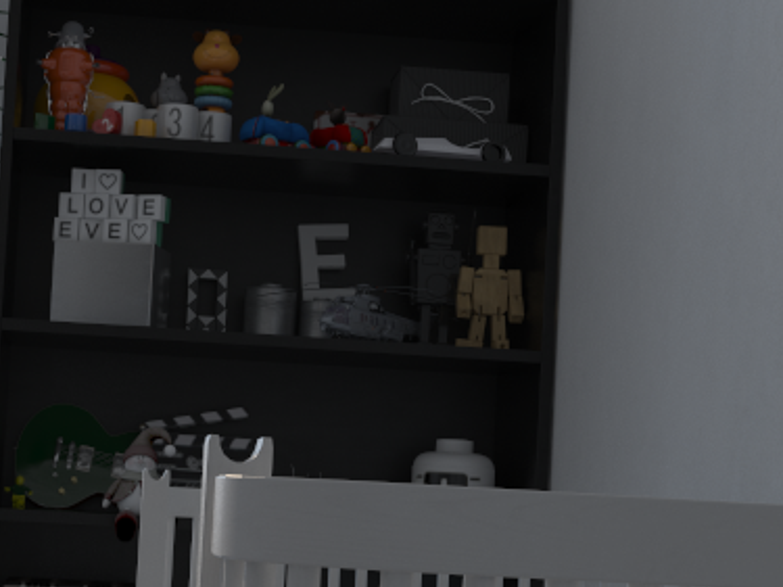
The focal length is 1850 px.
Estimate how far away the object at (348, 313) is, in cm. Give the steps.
Opposite edges: (250, 314), (427, 322)
True size ≈ 30.1 cm
Size in the image = √((427 − 250)² + (322 − 314)²) = 177 px
Depth = focal length × true size / size in the image = 1850 × 30.1 / 177 = 314.6 cm
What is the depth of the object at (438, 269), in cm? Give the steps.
Opposite edges: (446, 212), (429, 342)
True size ≈ 22.7 cm
Size in the image = √((446 − 429)² + (342 − 212)²) = 131 px
Depth = focal length × true size / size in the image = 1850 × 22.7 / 131 = 320.6 cm
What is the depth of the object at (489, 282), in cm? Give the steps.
Opposite edges: (490, 225), (490, 345)
True size ≈ 20.4 cm
Size in the image = 345 − 225 = 120 px
Depth = focal length × true size / size in the image = 1850 × 20.4 / 120 = 314.5 cm
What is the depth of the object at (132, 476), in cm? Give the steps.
Opposite edges: (161, 426), (116, 537)
True size ≈ 18.8 cm
Size in the image = √((161 − 116)² + (537 − 426)²) = 120 px
Depth = focal length × true size / size in the image = 1850 × 18.8 / 120 = 289.8 cm
